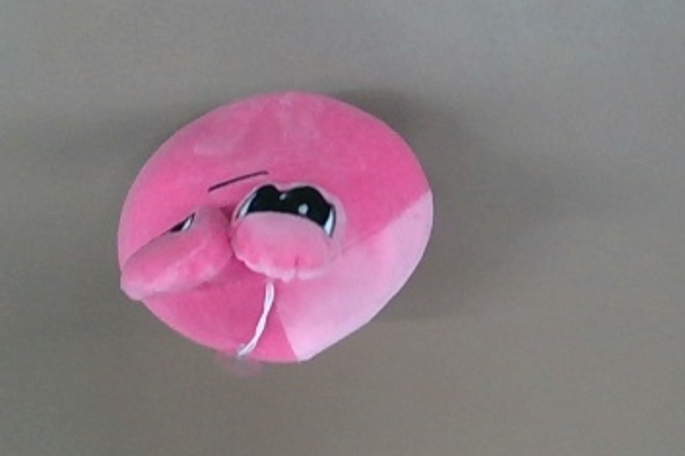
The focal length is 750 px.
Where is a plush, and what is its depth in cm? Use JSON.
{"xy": [276, 224], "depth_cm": 35.3}
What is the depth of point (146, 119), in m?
0.52
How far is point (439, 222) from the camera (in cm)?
53.1
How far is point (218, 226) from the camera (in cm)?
36.3
